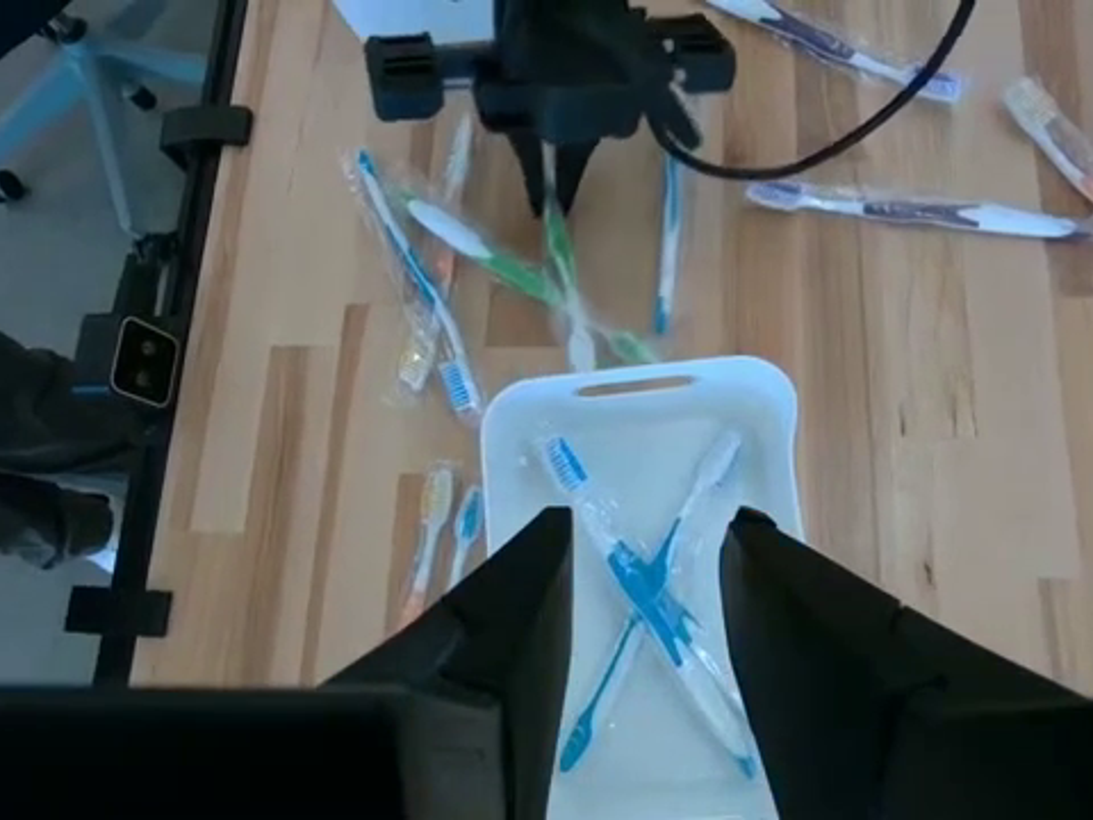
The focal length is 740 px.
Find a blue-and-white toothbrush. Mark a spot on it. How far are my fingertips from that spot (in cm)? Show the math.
Where the fingertips would meet: at (650, 540), depth ≈ 10.9 cm
Blue-and-white toothbrush: at (661, 613), depth ≈ 36.3 cm
Ahead = object depth - fingertip depth = 36.3 - 10.9 = 25.4 cm
Right of the fingertips ≈ 3.0 cm
Down from the fingertips ≈ 7.9 cm
Distance = √(ahead² + right² + down²) = √(25.4² + 3.0² + 7.9²) = 26.8 cm
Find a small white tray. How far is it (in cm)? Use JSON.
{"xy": [640, 417], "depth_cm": 37.9}
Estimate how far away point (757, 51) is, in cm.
44.9
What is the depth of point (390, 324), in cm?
43.3
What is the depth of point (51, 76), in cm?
137.9
